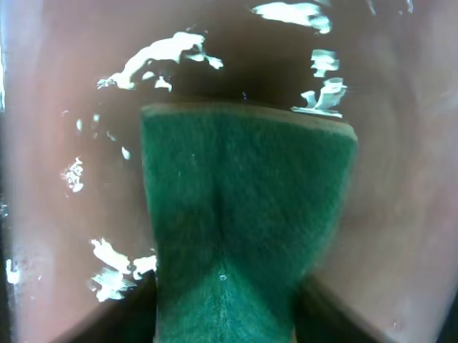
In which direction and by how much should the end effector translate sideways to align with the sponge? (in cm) right by 0.6
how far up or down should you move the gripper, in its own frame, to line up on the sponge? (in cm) up by 3.9
